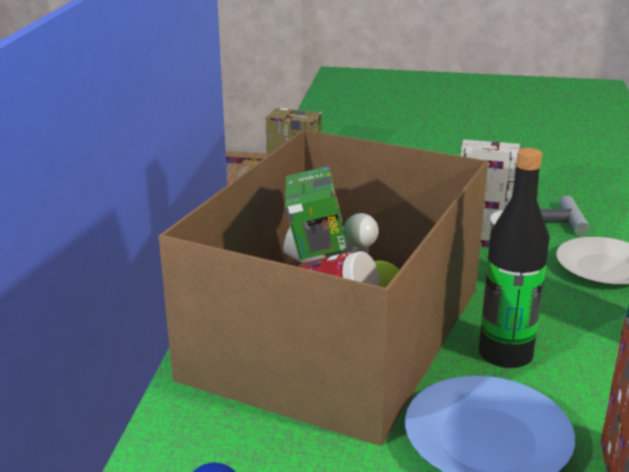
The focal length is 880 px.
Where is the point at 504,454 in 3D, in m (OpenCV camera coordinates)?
(0.225, 0.259, 1.039)

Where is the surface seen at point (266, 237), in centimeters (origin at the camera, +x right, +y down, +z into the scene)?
(-7.3, 0.2, 133.8)

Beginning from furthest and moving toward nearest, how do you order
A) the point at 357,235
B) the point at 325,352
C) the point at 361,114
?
the point at 361,114, the point at 357,235, the point at 325,352

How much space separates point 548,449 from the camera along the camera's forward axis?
103.7 centimetres

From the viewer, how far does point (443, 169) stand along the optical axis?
130.8 cm

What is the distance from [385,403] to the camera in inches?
40.88

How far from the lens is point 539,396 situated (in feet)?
3.636

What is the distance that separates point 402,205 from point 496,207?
194mm

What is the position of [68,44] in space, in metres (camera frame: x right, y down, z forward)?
(-0.424, -0.329, 1.508)

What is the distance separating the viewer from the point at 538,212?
3.651 ft

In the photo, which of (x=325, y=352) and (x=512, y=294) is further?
(x=512, y=294)

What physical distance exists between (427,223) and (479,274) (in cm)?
13.7

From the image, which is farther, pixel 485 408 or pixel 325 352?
pixel 485 408

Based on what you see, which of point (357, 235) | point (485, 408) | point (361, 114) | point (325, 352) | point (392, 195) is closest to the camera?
point (325, 352)

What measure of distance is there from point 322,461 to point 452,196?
476 millimetres

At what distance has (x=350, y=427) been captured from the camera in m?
1.067

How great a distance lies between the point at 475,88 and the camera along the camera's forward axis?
2.255 metres

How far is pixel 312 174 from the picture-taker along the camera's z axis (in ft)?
4.039

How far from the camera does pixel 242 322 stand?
3.515 feet

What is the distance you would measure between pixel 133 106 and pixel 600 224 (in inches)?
37.90

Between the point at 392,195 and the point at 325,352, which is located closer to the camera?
the point at 325,352

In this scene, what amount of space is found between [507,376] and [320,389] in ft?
0.915

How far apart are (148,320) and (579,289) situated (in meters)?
1.042
